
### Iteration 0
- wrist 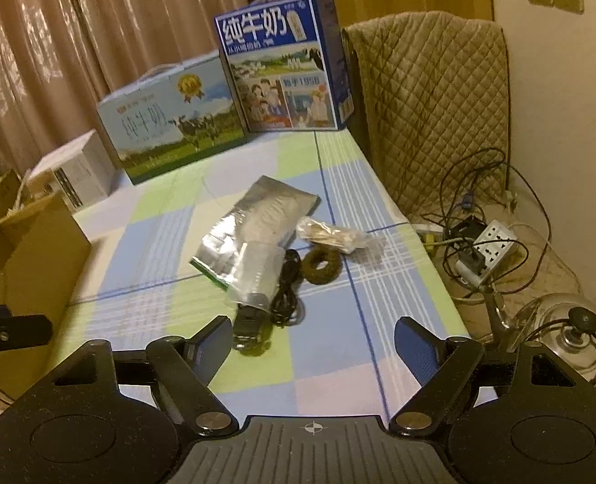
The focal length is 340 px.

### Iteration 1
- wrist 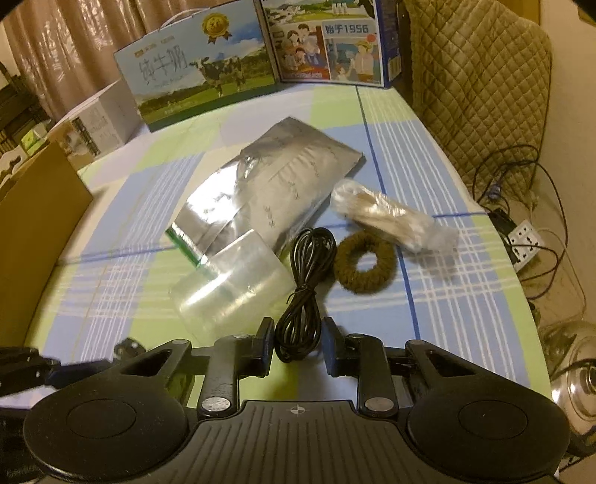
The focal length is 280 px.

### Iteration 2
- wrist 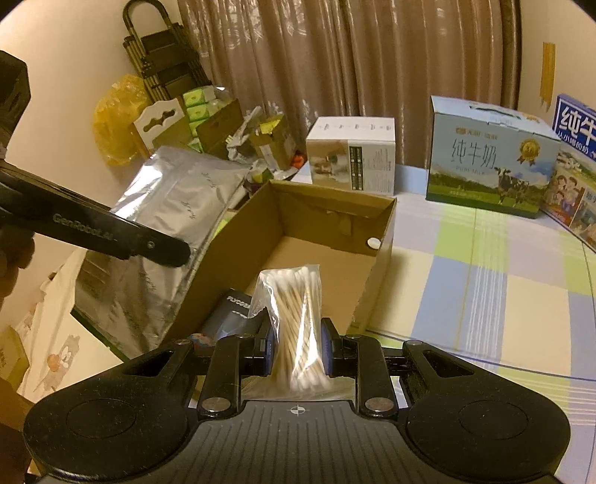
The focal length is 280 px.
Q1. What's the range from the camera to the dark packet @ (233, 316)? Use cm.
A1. 37.0 cm

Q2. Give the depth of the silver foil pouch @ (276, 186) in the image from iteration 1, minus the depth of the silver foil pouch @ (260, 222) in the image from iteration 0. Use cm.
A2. -20.2 cm

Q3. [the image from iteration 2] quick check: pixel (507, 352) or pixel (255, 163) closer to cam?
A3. Pixel (507, 352)

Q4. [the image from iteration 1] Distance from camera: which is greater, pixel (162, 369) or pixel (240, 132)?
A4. Pixel (240, 132)

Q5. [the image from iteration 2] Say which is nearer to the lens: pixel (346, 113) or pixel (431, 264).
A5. Pixel (431, 264)

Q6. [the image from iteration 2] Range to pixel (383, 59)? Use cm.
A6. 107.2 cm

